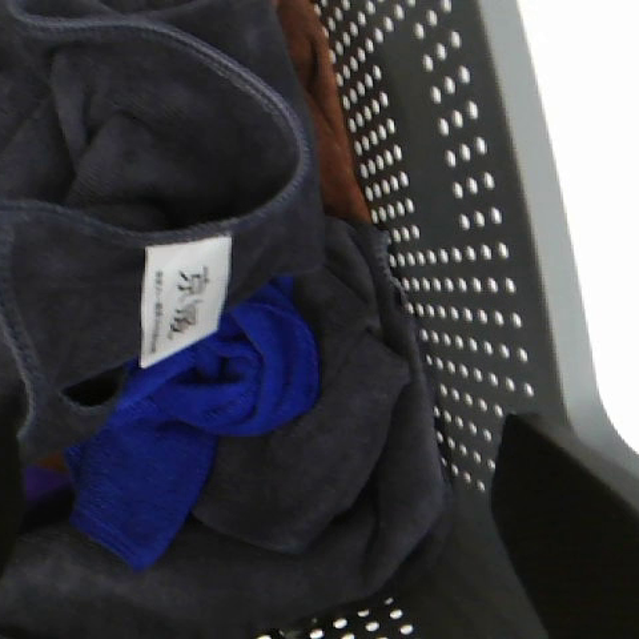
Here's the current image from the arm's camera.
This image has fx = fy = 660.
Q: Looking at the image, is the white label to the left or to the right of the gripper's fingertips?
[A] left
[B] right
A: A
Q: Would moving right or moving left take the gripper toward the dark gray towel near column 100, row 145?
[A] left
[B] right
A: A
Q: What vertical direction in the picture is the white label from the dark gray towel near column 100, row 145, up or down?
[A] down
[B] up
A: A
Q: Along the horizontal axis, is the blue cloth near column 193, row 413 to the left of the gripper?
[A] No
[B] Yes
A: B
